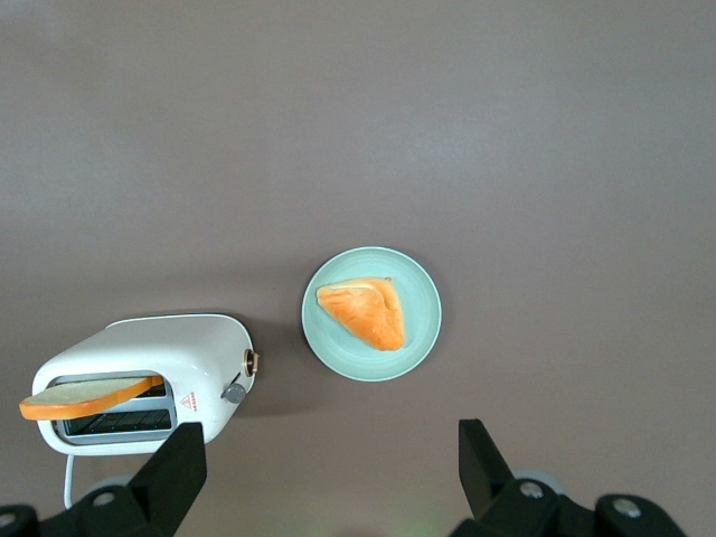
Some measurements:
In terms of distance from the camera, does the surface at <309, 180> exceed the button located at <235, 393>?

yes

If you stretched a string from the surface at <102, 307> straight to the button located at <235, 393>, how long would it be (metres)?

0.294 m

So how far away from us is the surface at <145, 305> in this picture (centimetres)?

64.7 cm

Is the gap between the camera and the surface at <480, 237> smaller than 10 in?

no

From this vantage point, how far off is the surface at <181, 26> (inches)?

22.9 in

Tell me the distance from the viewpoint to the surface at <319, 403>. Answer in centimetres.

66.9 cm

